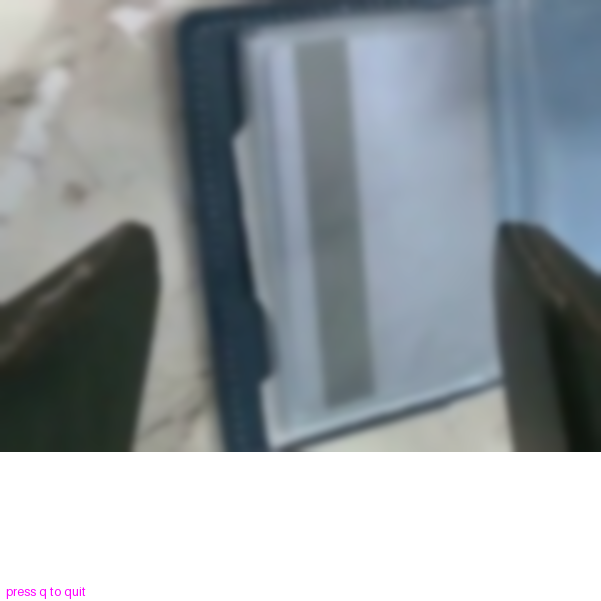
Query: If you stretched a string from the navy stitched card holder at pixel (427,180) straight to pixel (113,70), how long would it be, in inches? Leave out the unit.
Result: 3.1
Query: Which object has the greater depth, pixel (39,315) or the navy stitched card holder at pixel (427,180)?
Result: navy stitched card holder at pixel (427,180)
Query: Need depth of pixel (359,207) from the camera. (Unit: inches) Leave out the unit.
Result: 9.0
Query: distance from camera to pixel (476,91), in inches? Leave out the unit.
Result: 9.1
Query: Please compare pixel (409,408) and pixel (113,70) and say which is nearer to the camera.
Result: pixel (113,70)
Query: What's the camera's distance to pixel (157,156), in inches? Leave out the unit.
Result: 8.4
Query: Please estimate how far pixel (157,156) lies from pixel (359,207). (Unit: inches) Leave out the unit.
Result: 1.9
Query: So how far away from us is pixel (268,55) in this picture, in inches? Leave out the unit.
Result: 8.3
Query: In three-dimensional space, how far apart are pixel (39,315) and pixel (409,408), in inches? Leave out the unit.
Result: 6.0
